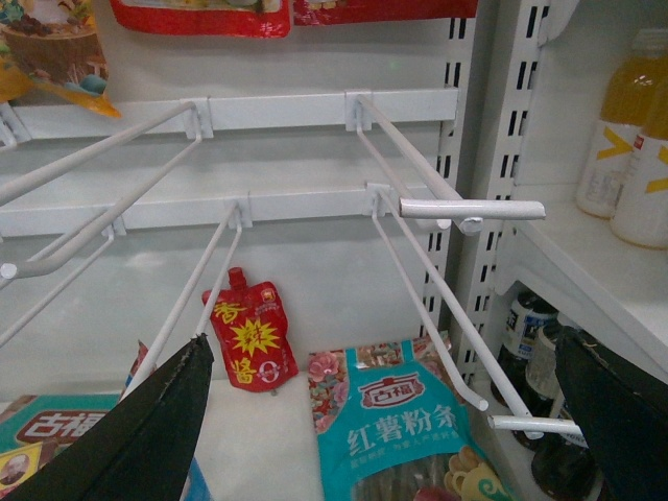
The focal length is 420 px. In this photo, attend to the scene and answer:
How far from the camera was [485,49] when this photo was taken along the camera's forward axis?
0.453 meters

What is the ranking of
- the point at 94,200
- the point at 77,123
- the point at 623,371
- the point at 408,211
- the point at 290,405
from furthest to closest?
the point at 290,405, the point at 94,200, the point at 77,123, the point at 408,211, the point at 623,371

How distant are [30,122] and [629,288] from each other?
0.533 m

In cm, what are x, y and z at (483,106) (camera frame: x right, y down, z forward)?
(16.2, -18.0, 48.3)

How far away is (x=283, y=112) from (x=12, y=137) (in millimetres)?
239

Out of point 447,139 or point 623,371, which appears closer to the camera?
point 623,371

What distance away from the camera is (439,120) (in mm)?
445

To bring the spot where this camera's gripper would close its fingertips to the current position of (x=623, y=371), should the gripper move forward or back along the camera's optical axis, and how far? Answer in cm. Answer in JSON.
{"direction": "back", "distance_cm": 1.9}

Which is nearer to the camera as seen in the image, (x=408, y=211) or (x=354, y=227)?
(x=408, y=211)

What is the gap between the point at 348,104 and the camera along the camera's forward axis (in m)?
0.389

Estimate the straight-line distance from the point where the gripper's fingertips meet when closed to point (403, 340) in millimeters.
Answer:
496

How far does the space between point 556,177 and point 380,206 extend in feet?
0.722

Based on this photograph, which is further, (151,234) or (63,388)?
(63,388)

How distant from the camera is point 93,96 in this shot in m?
0.340

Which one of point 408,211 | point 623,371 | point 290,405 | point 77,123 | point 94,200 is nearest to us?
point 623,371

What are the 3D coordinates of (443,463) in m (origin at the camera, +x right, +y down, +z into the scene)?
(0.098, 0.199, 0.412)

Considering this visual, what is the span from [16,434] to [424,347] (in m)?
0.496

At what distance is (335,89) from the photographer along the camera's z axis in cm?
40.4

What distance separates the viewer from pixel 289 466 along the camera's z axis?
466 millimetres

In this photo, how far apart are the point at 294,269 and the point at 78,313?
267 mm

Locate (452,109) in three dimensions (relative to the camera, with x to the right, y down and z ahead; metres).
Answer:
(0.106, -0.151, 0.410)

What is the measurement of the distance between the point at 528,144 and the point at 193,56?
36.1cm

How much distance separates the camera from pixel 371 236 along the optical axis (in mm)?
503

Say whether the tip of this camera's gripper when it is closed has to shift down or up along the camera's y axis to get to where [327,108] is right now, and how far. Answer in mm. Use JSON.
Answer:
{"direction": "up", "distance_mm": 167}

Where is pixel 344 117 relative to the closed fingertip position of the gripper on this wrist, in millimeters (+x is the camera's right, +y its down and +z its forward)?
(-8, -160, 295)

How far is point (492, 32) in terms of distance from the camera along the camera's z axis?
1.462 ft

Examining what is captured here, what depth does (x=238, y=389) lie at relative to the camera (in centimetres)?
56.3
